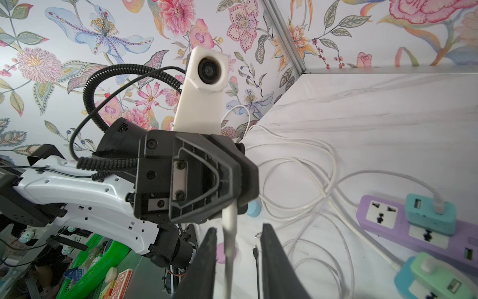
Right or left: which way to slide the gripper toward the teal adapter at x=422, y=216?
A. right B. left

A.

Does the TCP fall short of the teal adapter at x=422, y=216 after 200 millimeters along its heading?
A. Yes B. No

B.

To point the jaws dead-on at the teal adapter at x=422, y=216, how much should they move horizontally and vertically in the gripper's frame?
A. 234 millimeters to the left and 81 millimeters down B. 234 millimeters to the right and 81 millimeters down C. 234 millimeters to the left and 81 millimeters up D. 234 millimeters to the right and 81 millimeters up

B.

